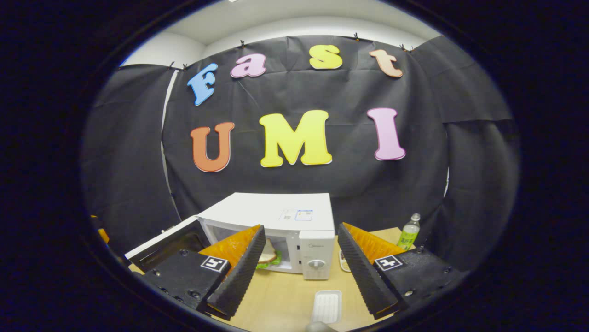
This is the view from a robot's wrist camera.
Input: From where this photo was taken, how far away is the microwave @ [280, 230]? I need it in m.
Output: 0.333
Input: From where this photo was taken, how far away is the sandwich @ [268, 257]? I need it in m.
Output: 0.426
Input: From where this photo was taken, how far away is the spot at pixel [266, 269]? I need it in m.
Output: 0.405
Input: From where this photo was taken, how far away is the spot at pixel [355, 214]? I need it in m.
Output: 0.706
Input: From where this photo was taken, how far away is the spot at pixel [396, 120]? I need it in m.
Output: 0.596
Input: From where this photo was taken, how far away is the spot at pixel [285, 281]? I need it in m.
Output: 0.358
